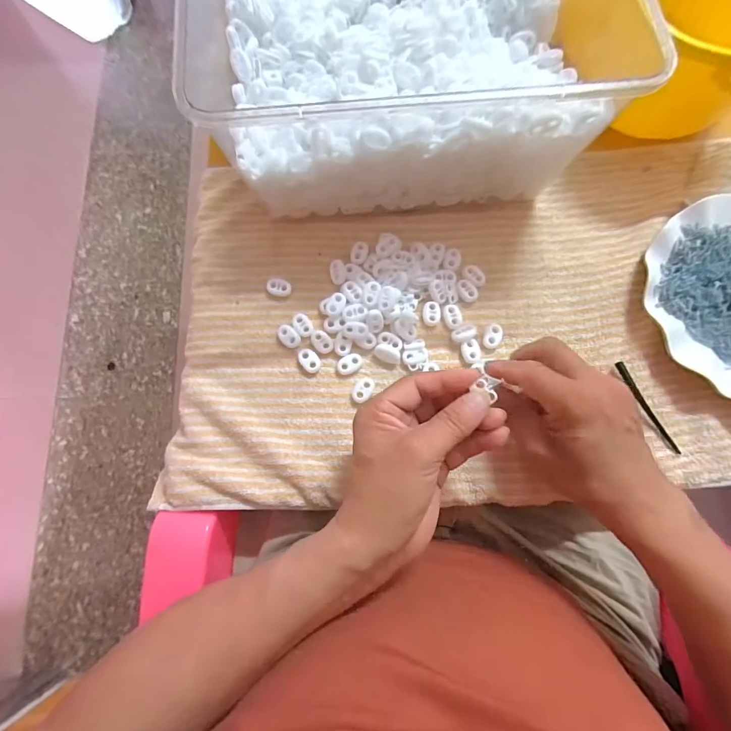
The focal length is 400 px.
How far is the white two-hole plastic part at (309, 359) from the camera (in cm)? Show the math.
Endpoints: (309, 349), (309, 373)
Physical size ~ 2.1 cm
Size in the image = 373 - 349 = 24 px
Distance from the camera = focal length * physical size / size in the image = 400 * 2.1 / 24 = 35.0 cm
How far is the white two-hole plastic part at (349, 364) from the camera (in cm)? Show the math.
Endpoints: (336, 364), (362, 364)
Physical size ~ 2.1 cm
Size in the image = 362 - 336 = 26 px
Distance from the camera = focal length * physical size / size in the image = 400 * 2.1 / 26 = 32.3 cm
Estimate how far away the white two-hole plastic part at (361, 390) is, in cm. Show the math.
Endpoints: (363, 378), (362, 403)
Physical size ~ 2.1 cm
Size in the image = sqrt((363 - 362)**2 + (403 - 378)**2) = 25 px
Distance from the camera = focal length * physical size / size in the image = 400 * 2.1 / 25 = 33.6 cm
